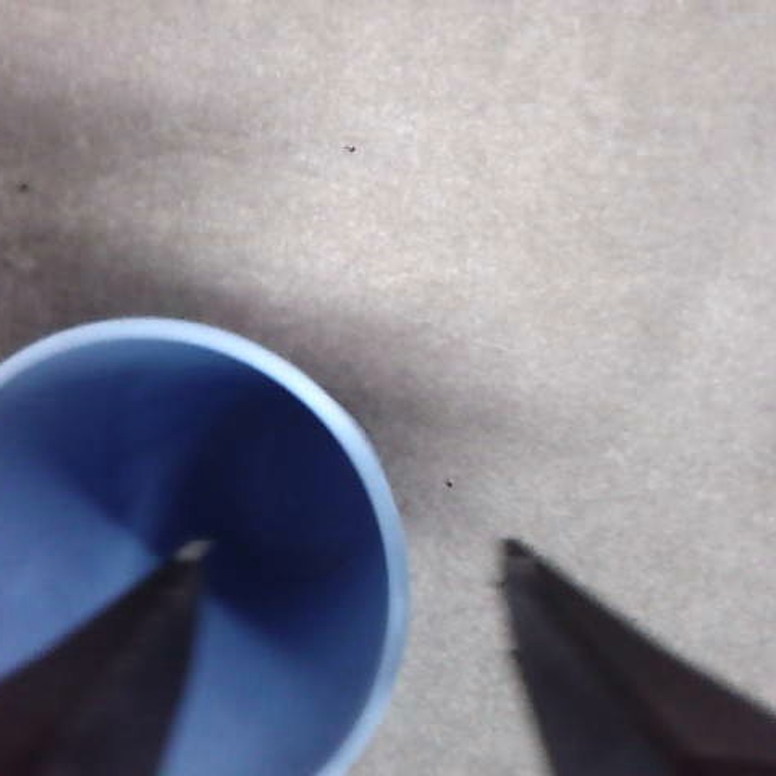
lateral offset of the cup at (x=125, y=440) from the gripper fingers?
56 mm to the left

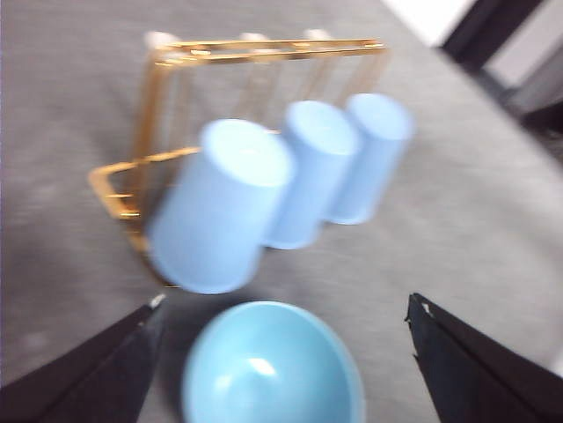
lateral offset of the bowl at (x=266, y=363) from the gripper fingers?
18 mm to the left

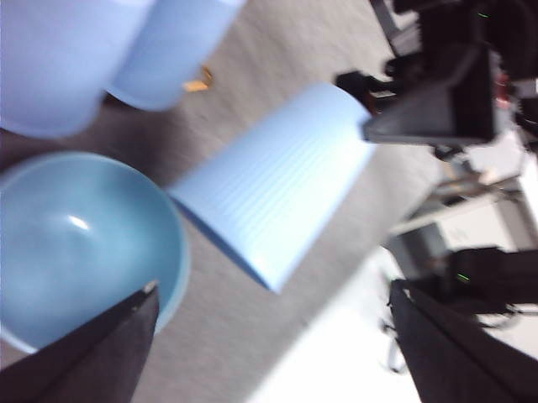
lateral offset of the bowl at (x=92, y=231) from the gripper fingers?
127 mm to the left

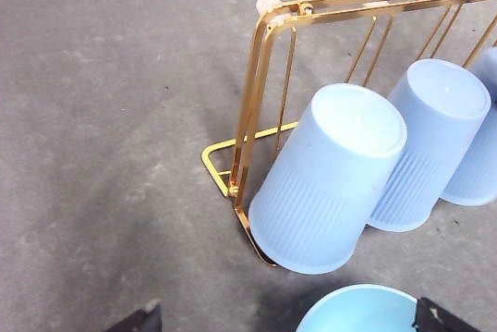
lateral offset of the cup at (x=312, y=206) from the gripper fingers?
13 mm to the right

